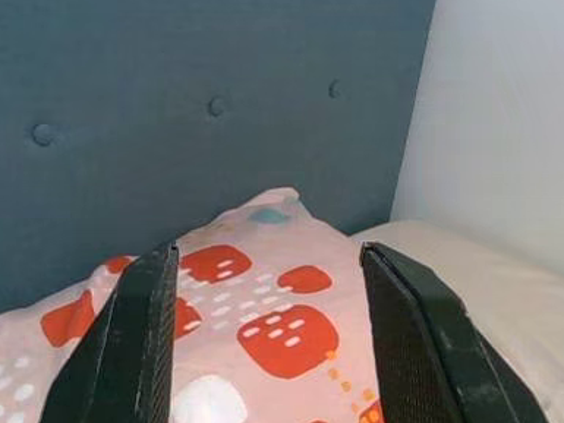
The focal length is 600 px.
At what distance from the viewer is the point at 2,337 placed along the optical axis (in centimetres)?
48.5

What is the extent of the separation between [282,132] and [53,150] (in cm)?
32.8

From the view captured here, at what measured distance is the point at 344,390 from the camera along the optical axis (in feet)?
1.666

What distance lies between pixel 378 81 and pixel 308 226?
1.022 ft

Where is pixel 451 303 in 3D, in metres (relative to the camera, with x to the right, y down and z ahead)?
(0.024, 0.013, 0.091)

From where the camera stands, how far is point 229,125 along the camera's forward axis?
72.7cm

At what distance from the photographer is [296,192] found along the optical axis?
86.0cm

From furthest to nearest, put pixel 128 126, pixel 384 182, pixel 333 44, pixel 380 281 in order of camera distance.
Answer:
pixel 384 182, pixel 333 44, pixel 128 126, pixel 380 281

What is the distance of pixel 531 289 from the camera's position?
887mm

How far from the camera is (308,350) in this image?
20.36 inches

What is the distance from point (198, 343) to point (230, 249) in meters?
0.152

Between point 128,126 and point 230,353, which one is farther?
point 128,126

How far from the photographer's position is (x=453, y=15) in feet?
3.106

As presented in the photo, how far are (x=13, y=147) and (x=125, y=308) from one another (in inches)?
19.99

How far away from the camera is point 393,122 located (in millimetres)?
982

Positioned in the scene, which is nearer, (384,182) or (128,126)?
(128,126)

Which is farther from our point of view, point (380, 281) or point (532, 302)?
point (532, 302)

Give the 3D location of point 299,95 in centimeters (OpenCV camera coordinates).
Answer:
(2.3, -15.5, 79.9)

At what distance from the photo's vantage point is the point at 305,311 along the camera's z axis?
21.78 inches

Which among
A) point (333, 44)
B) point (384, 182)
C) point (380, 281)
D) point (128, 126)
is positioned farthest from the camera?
point (384, 182)

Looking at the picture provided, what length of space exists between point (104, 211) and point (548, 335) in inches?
22.65

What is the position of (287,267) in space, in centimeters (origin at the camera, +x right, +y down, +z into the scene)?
(0.5, 5.6, 61.1)

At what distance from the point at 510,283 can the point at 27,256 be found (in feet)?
2.162
